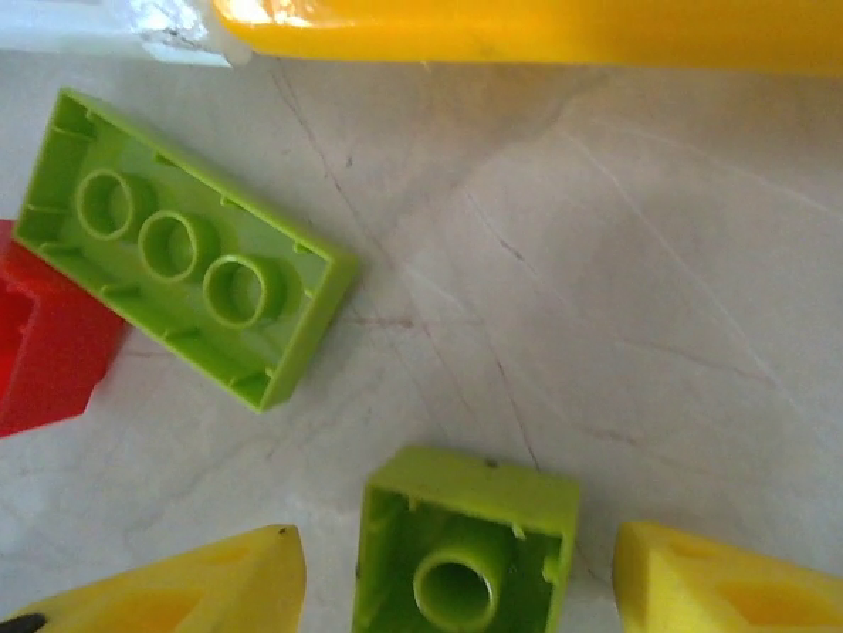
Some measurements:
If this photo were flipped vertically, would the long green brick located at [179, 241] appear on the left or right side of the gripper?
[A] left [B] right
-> A
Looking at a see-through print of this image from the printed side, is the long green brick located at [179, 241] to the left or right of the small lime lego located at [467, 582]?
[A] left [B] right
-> A
